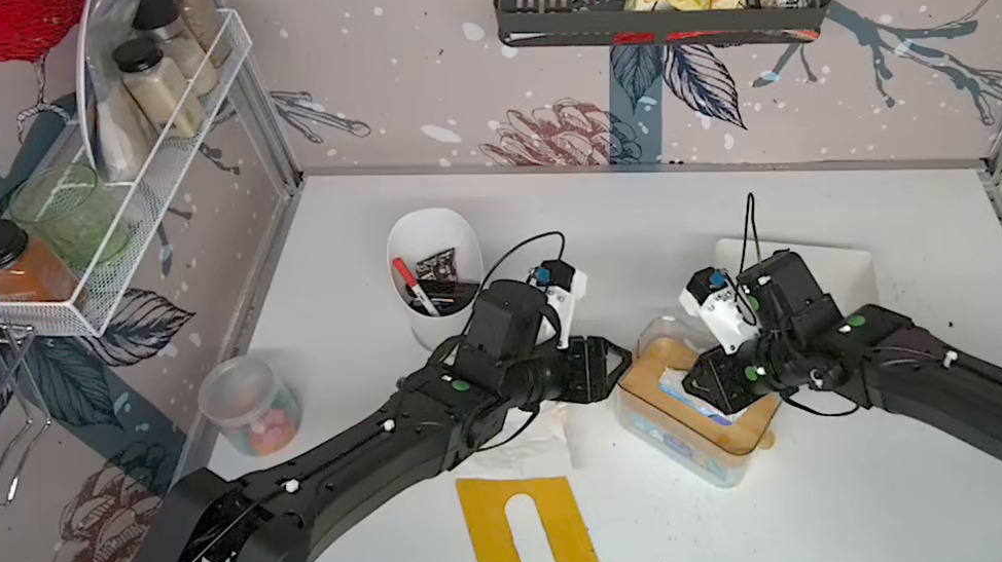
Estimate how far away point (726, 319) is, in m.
0.798
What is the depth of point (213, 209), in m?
1.082
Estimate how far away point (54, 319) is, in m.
0.640
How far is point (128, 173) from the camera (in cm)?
72.0
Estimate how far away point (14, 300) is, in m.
0.631
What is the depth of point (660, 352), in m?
0.942
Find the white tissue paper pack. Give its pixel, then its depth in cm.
(537, 447), 85.4 cm
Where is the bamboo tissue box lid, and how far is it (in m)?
(655, 354), 0.942 m
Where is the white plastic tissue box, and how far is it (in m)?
(848, 274), 1.031 m
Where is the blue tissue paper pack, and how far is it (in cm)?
(657, 432), 89.7 cm
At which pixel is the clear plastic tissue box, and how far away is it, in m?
(657, 435), 0.901 m
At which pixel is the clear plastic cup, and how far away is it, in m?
(256, 408), 0.869 m
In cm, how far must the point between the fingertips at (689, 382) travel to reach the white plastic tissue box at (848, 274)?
31.0
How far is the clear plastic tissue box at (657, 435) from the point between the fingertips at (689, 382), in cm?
8.5
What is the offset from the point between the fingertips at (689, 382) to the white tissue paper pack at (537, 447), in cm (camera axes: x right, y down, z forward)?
-17.5, 7.1, -1.4
